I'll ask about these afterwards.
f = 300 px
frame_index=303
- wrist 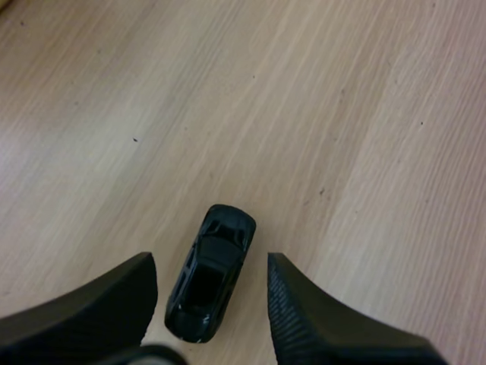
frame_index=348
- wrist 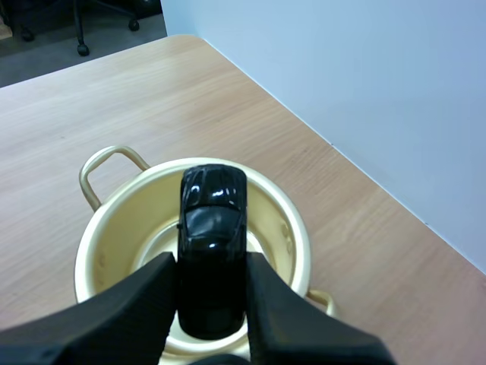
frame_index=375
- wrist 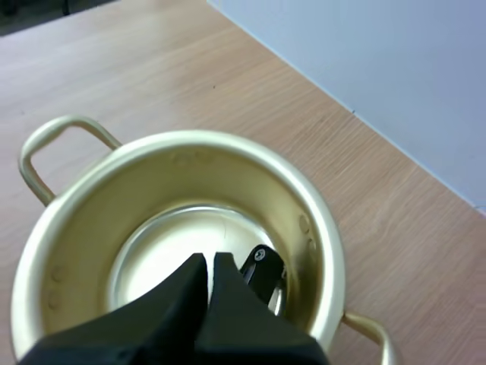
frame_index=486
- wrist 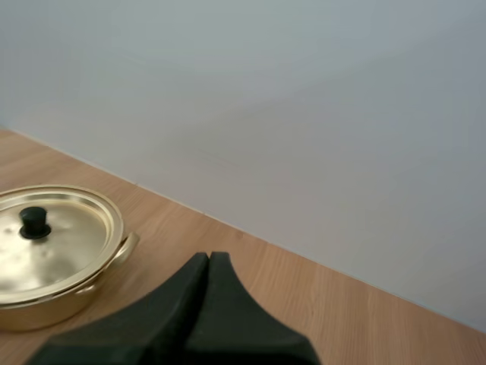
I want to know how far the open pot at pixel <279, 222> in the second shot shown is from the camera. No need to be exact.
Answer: 23 cm
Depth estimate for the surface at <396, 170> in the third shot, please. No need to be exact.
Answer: 27 cm
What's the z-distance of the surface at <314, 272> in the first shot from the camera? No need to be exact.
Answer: 16 cm
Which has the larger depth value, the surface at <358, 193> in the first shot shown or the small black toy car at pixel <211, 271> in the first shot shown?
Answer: the surface at <358, 193> in the first shot shown
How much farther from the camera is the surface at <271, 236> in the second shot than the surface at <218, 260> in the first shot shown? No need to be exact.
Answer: 9 cm
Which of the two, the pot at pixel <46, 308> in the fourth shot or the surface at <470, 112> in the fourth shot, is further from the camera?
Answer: the surface at <470, 112> in the fourth shot
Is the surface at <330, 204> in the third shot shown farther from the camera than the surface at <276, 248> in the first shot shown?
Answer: yes
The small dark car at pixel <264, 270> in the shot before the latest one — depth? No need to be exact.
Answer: 18 cm
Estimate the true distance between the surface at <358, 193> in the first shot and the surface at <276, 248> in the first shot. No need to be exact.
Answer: 6 cm
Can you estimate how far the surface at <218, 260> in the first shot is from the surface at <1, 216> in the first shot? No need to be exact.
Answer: 12 cm
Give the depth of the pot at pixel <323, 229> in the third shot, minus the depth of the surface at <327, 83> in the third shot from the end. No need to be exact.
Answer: -18 cm
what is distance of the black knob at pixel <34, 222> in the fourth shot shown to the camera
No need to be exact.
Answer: 29 cm
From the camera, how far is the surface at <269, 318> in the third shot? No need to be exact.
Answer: 7 cm
